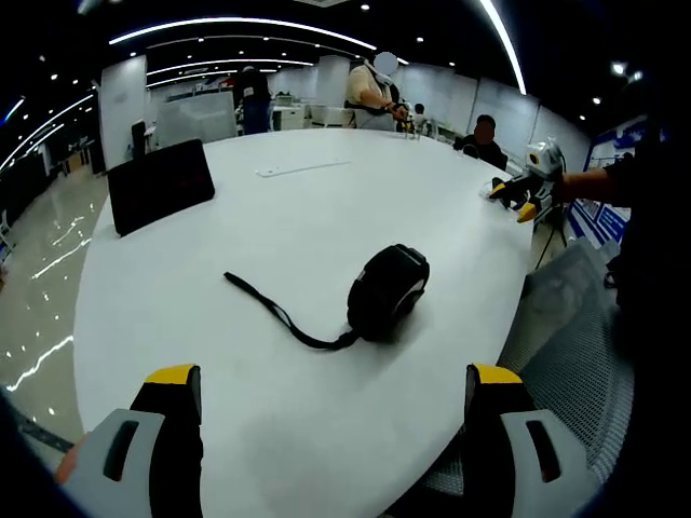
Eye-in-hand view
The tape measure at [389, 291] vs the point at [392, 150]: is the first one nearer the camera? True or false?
True.
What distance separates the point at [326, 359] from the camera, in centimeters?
Its depth is about 20.6 cm.
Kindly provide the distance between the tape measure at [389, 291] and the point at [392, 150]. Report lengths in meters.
Looks like 0.966 m.
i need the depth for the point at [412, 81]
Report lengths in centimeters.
Close to 457.7 cm.
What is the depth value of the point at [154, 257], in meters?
About 0.268 m from the camera.
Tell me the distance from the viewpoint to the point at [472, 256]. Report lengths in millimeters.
The camera is 378 mm from the point at [472, 256].
